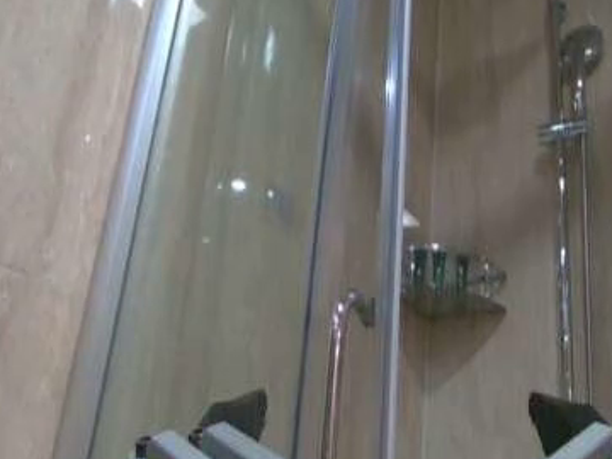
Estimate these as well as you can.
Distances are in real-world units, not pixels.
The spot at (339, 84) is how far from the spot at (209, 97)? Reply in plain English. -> ~0.30 metres
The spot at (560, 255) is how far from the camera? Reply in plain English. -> 1.14 metres.
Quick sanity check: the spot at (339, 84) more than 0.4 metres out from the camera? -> yes
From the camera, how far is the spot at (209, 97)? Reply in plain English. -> I'd say 0.83 metres.
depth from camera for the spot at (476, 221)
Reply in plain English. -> I'd estimate 1.31 metres.
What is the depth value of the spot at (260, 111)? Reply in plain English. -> About 0.80 metres.
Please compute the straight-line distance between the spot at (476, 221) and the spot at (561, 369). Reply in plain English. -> I get 0.35 metres.
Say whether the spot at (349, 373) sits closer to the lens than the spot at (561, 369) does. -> yes
